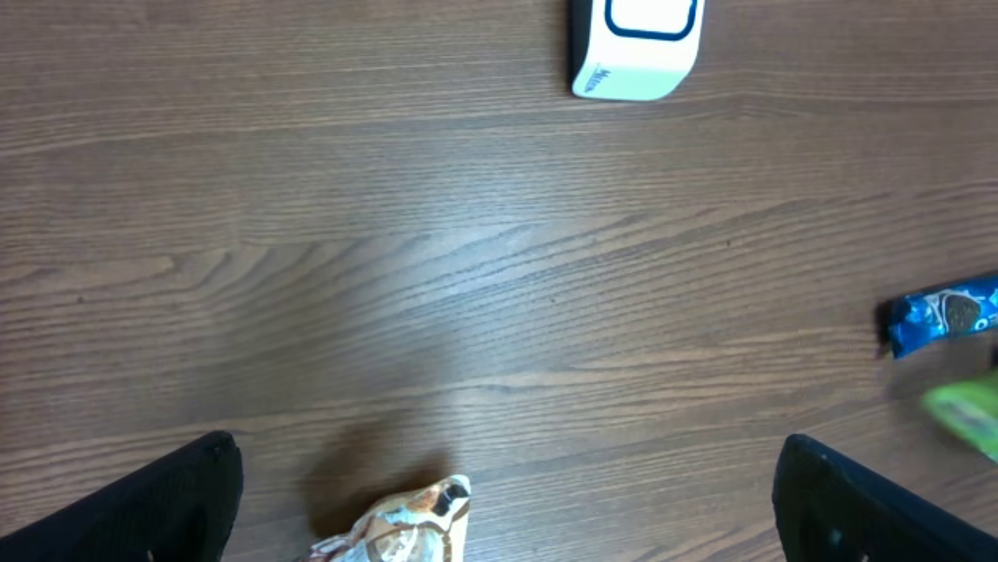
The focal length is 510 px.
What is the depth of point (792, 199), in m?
0.475
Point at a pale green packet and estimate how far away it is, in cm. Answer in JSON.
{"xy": [961, 403], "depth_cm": 47.2}
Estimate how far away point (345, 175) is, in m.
0.396
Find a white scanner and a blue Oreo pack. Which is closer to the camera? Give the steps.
White scanner: pixel (635, 36), depth ≈ 37.7 cm
Blue Oreo pack: pixel (955, 311), depth ≈ 46.8 cm
Depths: 37.7 < 46.8
Answer: white scanner
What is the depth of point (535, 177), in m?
0.426
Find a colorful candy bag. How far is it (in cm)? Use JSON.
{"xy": [410, 529], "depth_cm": 34.1}
